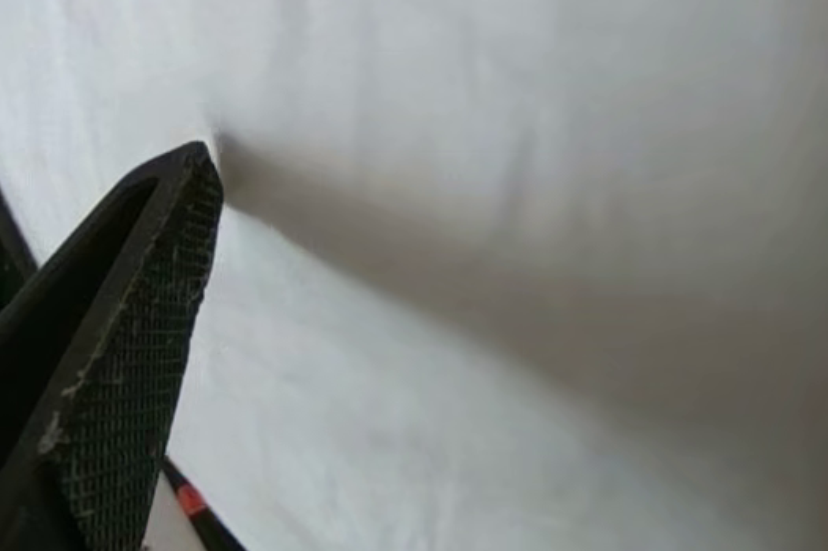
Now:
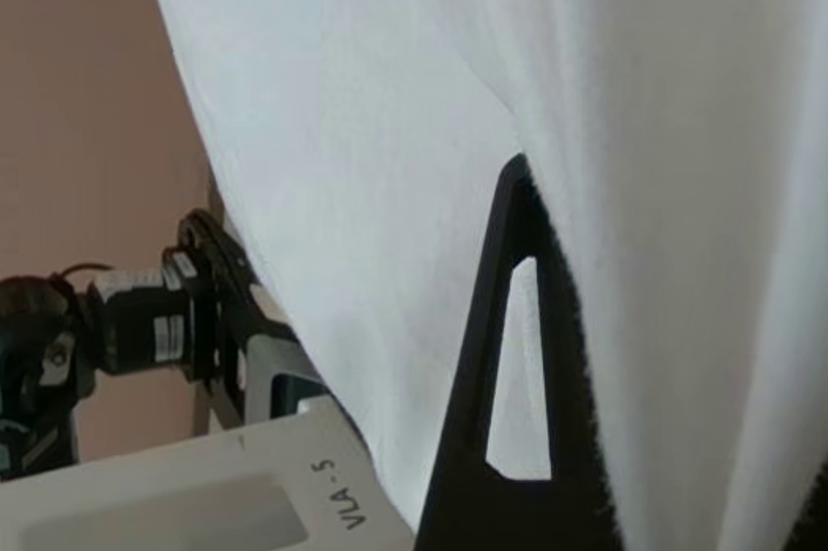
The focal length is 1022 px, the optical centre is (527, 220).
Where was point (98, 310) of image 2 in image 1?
out of view
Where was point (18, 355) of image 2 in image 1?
out of view
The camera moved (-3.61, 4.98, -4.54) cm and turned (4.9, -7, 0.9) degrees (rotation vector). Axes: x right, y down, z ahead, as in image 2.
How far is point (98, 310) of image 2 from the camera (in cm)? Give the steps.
In image 1: out of view, so can't triangulate
Estimated depth ≈ 80.2 cm
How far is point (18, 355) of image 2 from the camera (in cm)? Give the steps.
In image 1: out of view, so can't triangulate
Estimated depth ≈ 76.6 cm
